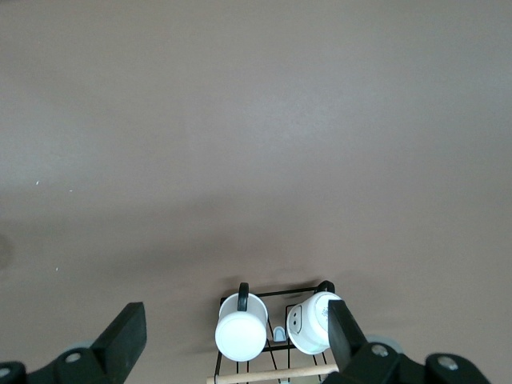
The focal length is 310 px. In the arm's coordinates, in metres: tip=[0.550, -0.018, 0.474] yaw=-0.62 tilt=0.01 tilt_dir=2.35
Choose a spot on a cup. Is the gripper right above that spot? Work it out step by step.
Cup: at (241, 332)
Going straight down, the gripper lands at: (251, 196)
Offset right in the image ≈ -0.019 m
Offset up in the image ≈ -0.208 m
Image right, in the arm's axes = (cos(yaw), sin(yaw)) = (cos(-0.62), sin(-0.62)) = (0.814, -0.581)
Image up, in the arm's axes = (-sin(yaw), cos(yaw)) = (0.581, 0.814)
Move = offset right × image right + offset up × image up = -0.019 × (0.814, -0.581) + (-0.208) × (0.581, 0.814) = (-0.136, -0.158) m
Goal = tip + move = (0.550, -0.018) + (-0.136, -0.158) = (0.414, -0.176) m
Distance to move = √((-0.136)² + (-0.158)²) = 0.208 m
Lined up (within 0.02 m)? 0.208 ≥ 0.02, so no
